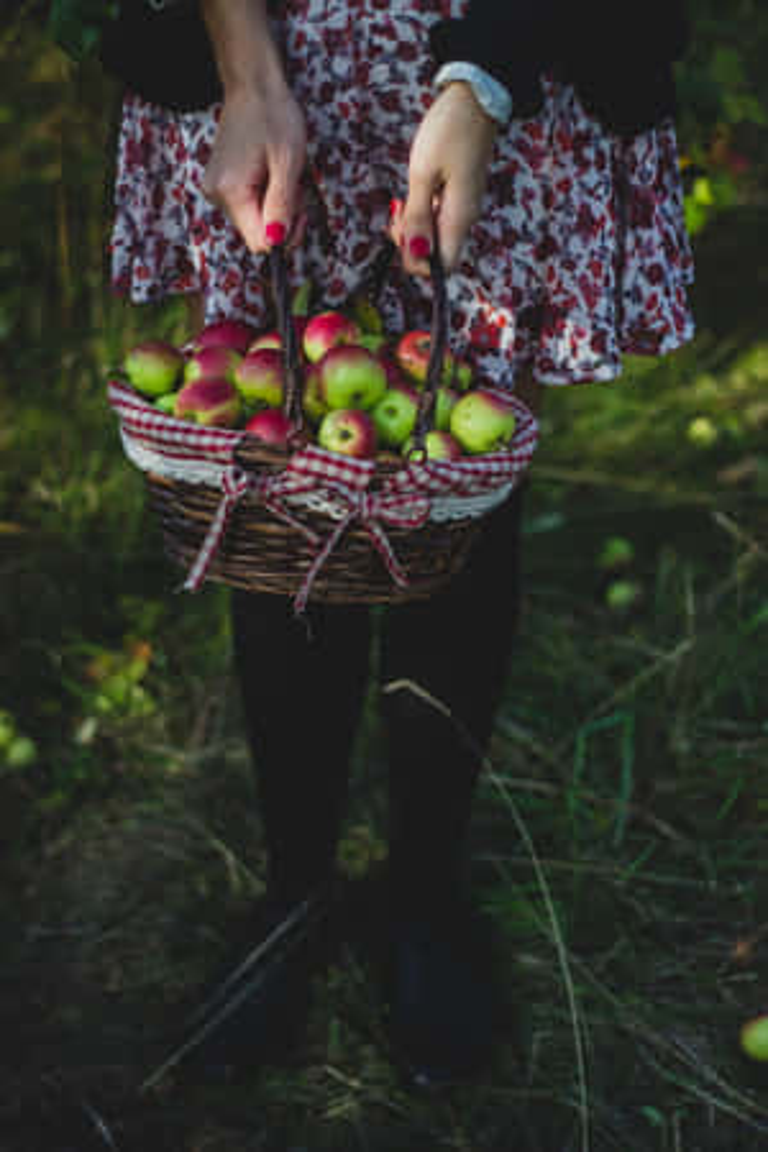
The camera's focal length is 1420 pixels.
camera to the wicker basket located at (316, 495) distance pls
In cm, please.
about 116.5 centimetres
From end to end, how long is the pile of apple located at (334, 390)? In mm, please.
about 356 millimetres
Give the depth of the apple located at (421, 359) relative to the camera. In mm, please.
about 1354 millimetres
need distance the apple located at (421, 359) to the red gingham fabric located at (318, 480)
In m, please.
about 0.256 metres
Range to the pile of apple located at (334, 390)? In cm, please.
about 126.5 centimetres
